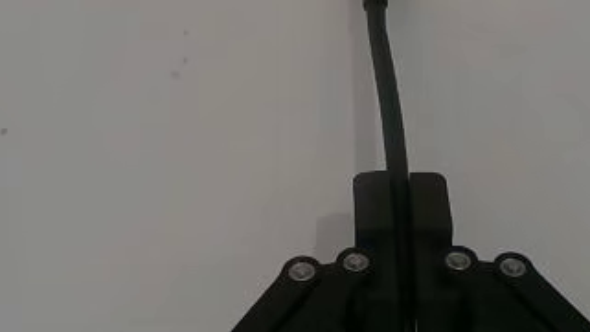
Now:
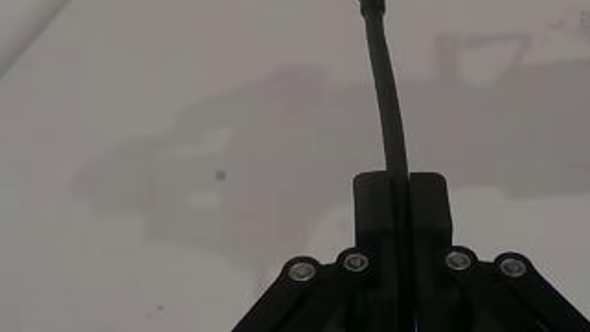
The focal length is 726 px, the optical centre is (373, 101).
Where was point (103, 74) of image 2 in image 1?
out of view
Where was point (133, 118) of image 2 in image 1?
out of view
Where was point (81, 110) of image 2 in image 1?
out of view
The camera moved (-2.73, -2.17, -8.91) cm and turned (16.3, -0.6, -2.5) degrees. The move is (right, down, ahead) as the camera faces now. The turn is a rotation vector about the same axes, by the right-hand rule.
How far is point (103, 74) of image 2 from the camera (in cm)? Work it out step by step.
Same point in image 1: out of view, so can't triangulate
Depth by eye ≈ 41.8 cm
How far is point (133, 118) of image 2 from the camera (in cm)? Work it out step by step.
Same point in image 1: out of view, so can't triangulate
Depth by eye ≈ 39.2 cm
